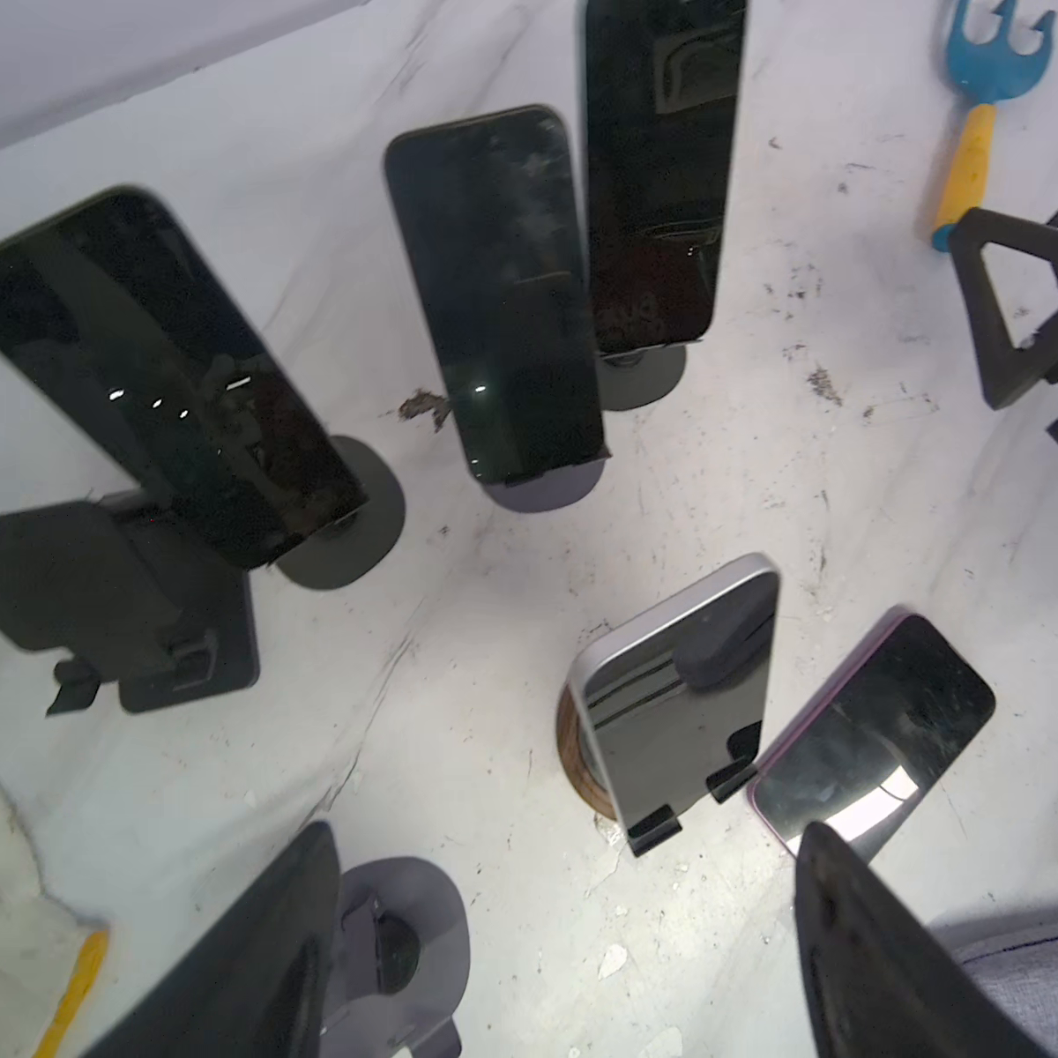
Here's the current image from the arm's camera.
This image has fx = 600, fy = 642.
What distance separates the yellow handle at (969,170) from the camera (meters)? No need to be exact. 0.40
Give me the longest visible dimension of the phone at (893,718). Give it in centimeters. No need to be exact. 15
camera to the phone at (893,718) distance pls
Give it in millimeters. 342
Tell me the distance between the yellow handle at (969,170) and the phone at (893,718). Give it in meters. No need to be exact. 0.34
